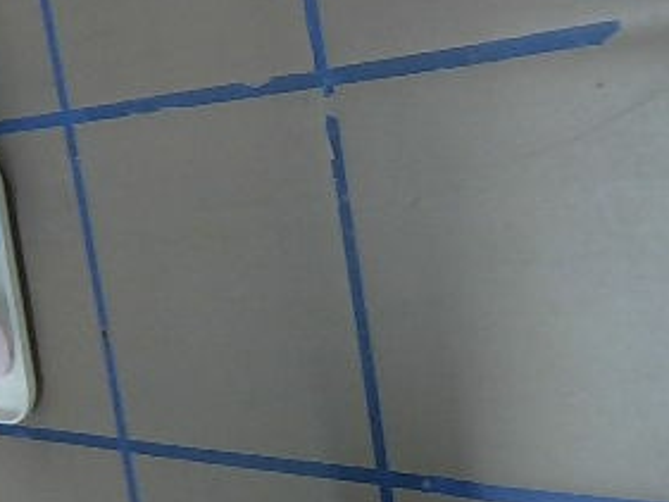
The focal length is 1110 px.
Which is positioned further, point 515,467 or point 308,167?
point 308,167

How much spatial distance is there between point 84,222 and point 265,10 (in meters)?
0.236

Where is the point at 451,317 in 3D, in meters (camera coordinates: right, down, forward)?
(0.064, 0.037, 0.604)

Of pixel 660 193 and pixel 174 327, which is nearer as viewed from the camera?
pixel 660 193

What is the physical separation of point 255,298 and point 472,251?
6.71 inches

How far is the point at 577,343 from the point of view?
1.827 ft

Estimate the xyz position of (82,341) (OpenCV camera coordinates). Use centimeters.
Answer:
(-18.3, 6.6, 82.8)

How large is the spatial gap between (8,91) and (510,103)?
426 millimetres

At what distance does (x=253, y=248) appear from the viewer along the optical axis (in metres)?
0.693

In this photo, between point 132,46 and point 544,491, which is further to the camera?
point 132,46

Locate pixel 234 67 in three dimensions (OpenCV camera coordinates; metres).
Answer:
(-0.060, -0.111, 0.672)

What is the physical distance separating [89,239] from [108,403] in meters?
0.121

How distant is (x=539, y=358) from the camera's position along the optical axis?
1.879 ft

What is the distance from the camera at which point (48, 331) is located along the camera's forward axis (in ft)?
2.797

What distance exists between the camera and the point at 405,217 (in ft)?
2.006

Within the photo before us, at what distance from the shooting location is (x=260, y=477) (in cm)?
73.2

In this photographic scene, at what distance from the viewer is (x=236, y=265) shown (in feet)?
2.315

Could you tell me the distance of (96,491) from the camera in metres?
0.856

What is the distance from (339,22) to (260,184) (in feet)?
0.388

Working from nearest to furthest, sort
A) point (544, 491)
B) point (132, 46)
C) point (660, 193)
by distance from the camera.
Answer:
point (660, 193)
point (544, 491)
point (132, 46)

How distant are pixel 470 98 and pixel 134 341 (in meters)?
0.335

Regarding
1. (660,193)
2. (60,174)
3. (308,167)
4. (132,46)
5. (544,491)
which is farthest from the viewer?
(60,174)

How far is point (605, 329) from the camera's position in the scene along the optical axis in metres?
0.544
